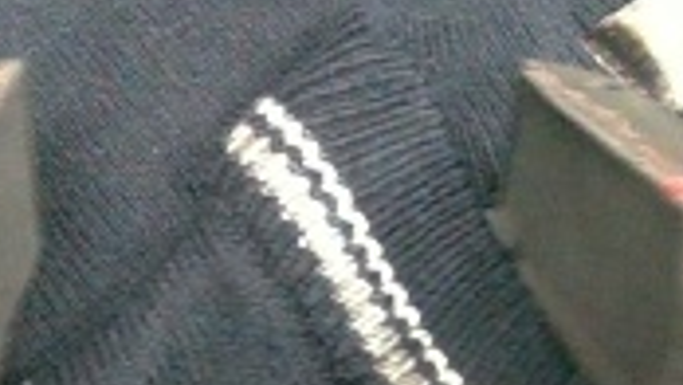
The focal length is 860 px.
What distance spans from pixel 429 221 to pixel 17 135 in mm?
47

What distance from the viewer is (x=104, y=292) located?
93 millimetres

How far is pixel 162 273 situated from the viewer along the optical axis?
9.4cm

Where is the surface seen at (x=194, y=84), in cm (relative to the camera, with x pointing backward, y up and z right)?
(-10.2, 1.3, -1.8)

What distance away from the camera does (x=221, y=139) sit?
99 millimetres

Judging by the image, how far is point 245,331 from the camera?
3.62 inches

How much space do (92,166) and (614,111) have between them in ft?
0.19

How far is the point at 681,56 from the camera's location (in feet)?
0.40

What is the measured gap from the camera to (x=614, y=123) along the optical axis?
0.09 m

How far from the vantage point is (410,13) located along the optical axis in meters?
0.11

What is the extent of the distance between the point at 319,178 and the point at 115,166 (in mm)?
24

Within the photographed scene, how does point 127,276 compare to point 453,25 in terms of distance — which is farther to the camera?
point 453,25

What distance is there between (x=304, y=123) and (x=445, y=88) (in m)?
0.02

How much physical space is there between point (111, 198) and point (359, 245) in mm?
29

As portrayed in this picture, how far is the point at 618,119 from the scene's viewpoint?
0.296ft

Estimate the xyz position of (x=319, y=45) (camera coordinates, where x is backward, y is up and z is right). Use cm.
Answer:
(-10.7, 1.8, -0.3)

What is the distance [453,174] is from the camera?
0.10m

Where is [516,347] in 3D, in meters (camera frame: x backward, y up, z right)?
(-0.099, -0.017, 0.019)
